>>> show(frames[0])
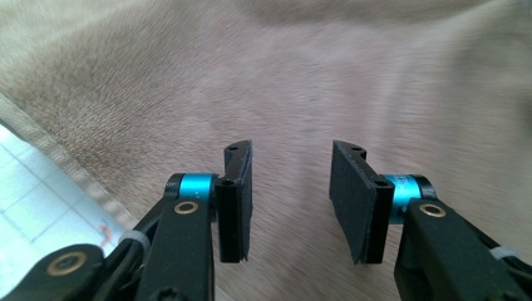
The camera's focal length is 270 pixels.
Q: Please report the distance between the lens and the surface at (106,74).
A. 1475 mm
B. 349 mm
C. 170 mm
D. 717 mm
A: C
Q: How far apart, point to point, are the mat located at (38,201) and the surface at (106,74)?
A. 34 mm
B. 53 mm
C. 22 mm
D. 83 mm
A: D
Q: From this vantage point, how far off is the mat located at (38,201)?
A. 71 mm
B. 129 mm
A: B
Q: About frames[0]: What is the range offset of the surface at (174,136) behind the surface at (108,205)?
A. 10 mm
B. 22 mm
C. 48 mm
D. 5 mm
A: B
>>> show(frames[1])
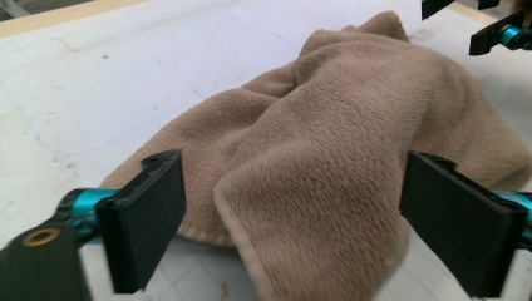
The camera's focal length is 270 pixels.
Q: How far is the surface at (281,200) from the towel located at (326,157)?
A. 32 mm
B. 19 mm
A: A
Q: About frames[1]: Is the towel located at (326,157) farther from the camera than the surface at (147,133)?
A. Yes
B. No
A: B
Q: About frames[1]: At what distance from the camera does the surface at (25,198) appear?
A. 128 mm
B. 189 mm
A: B
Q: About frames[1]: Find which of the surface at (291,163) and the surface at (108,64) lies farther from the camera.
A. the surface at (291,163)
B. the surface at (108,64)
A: B
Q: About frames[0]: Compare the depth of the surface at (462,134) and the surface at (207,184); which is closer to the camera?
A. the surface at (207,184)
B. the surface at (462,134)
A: A
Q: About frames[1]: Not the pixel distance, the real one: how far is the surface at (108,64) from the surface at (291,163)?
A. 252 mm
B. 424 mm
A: A
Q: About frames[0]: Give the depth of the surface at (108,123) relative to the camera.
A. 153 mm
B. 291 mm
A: A
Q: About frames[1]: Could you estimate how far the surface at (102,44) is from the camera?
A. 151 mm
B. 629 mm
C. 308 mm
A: C
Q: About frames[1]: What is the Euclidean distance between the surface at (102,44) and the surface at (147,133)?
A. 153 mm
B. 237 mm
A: A
